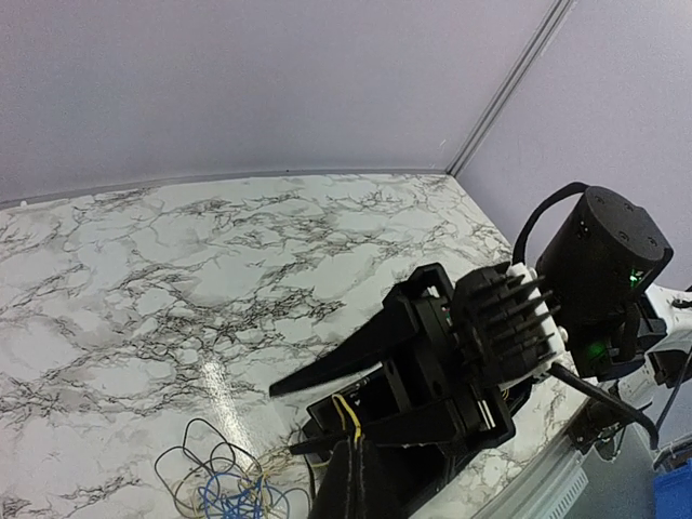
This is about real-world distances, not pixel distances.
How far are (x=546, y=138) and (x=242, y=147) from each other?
29.16 inches

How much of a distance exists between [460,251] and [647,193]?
0.47 m

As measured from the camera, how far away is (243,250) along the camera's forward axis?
1.878ft

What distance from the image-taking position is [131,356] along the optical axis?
1.295ft

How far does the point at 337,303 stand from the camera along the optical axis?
1.893ft

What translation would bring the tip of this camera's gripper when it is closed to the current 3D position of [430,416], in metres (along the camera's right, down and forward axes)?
(0.034, 0.014, 0.059)

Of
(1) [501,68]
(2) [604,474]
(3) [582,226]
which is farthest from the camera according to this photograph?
(1) [501,68]

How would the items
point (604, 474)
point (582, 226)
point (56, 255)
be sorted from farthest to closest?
point (604, 474) > point (56, 255) > point (582, 226)

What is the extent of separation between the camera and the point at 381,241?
71.5 centimetres

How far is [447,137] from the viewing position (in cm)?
93.8

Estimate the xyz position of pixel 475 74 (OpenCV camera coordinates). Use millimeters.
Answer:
(302, -476, 784)

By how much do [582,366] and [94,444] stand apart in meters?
0.48

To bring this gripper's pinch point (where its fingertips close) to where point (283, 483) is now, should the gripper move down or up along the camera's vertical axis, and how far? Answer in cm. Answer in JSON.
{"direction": "down", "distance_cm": 20.1}

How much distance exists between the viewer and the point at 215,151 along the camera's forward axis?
24.95 inches

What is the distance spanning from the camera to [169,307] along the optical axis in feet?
1.50

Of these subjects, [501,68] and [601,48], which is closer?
[601,48]

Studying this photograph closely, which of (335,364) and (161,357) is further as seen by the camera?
(161,357)

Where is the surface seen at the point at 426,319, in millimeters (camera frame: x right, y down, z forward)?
(35, 25, 172)

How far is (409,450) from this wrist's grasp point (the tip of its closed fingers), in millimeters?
408

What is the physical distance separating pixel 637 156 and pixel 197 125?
923mm

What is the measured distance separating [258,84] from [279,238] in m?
0.28

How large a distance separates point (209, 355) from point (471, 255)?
0.60 metres

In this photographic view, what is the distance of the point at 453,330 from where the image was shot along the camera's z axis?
16.7cm

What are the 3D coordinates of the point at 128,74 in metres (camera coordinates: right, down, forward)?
(-0.343, -0.293, 0.430)

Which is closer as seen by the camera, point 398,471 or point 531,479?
point 398,471

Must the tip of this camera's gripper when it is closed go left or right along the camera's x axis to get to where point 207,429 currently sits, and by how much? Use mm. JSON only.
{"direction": "left", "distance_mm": 174}

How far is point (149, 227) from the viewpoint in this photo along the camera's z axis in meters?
0.53
